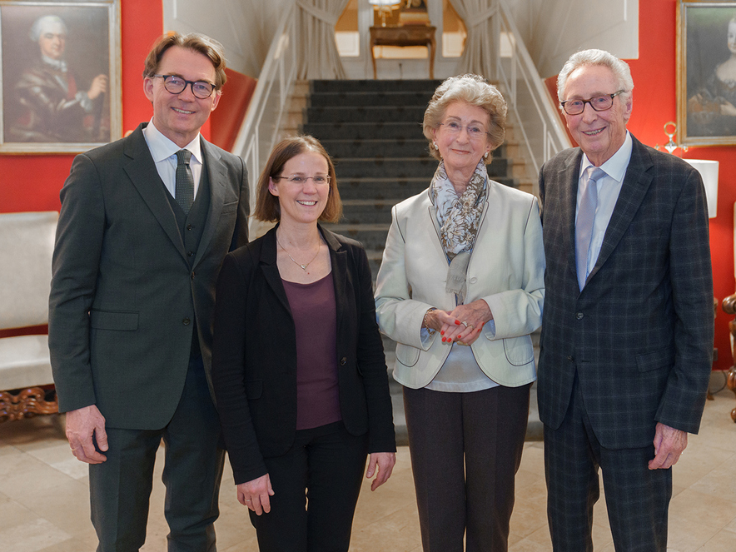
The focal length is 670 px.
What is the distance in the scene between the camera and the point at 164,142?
1.84m

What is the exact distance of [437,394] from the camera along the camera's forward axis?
1890mm

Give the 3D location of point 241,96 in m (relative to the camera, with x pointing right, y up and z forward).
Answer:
(-1.22, 1.73, 6.46)

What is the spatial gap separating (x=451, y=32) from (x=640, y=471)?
8.69 metres

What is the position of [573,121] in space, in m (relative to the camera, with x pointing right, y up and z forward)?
(0.54, 0.41, 1.76)

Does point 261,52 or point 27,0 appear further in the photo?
point 261,52

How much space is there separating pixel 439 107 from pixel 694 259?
79cm

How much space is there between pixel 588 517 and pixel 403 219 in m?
1.00

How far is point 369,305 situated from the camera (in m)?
1.87

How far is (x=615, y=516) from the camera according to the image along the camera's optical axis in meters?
1.78

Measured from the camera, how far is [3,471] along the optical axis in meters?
3.62

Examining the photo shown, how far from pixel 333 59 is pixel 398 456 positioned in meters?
6.22

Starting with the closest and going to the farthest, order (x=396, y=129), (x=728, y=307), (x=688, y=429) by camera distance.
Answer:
(x=688, y=429) → (x=728, y=307) → (x=396, y=129)

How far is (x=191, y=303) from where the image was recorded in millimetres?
1818

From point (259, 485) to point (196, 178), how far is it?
854mm

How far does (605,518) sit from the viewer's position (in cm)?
297

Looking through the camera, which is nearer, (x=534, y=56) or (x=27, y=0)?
(x=27, y=0)

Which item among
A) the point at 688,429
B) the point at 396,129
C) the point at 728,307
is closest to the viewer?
the point at 688,429

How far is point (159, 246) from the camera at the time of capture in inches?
70.0

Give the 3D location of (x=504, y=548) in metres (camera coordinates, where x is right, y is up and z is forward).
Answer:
(0.39, -0.78, 1.91)

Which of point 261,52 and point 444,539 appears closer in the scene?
point 444,539

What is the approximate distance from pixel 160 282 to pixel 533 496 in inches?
87.1

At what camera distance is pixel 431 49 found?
8.84m
